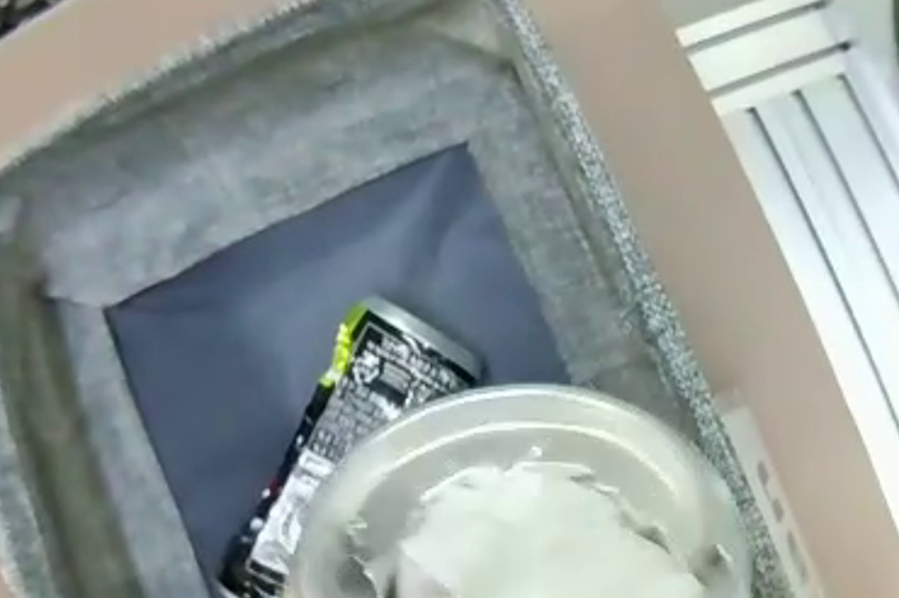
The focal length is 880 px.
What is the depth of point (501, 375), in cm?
31.8
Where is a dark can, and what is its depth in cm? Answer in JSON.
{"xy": [397, 365], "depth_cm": 27.7}
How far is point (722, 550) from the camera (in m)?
0.097
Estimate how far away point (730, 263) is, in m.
0.320
